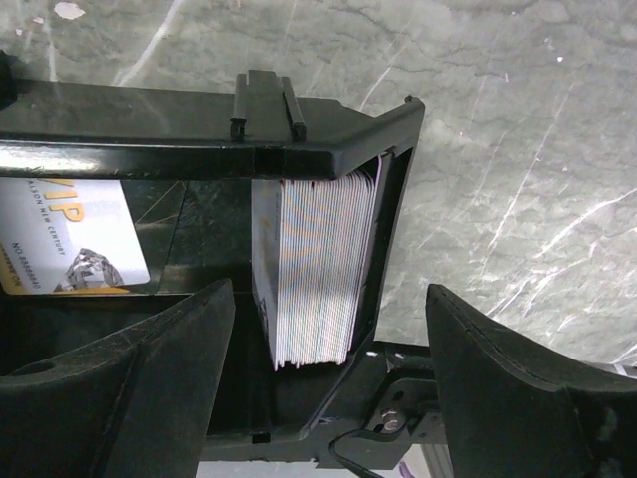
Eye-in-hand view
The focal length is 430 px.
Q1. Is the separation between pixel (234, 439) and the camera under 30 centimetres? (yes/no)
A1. Yes

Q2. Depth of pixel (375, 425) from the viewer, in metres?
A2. Estimated at 0.297 metres.

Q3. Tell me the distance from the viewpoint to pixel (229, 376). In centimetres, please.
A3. About 17.6 centimetres from the camera.

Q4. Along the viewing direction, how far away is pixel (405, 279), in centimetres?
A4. 23.6 centimetres, roughly.

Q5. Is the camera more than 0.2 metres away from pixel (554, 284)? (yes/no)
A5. Yes

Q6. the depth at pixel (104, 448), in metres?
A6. Roughly 0.073 metres from the viewpoint.

